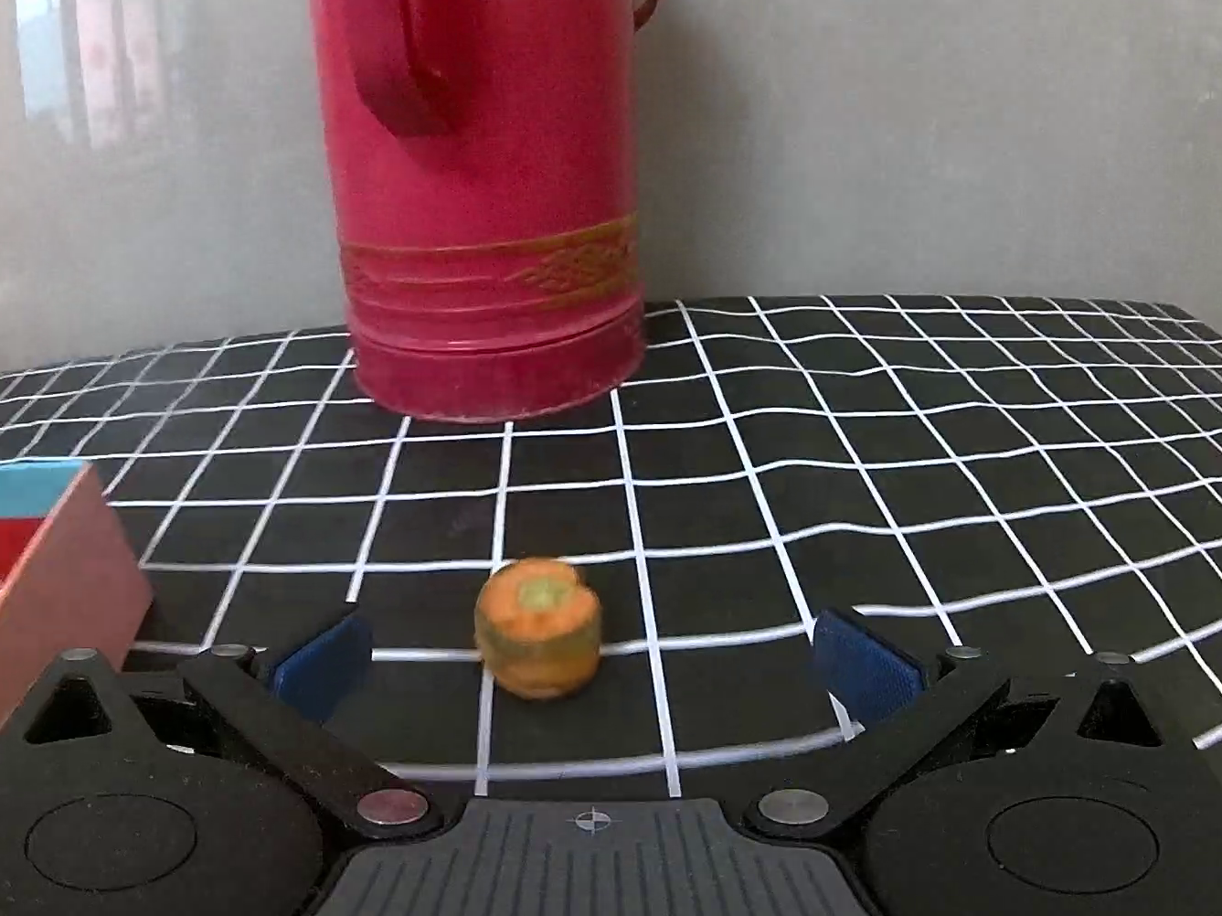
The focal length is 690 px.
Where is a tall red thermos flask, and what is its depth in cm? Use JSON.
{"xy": [494, 116], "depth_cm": 22.6}
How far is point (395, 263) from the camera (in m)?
0.261
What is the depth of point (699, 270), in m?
0.409
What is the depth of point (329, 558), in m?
0.219
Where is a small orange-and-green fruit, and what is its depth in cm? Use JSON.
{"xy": [540, 642], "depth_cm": 16.3}
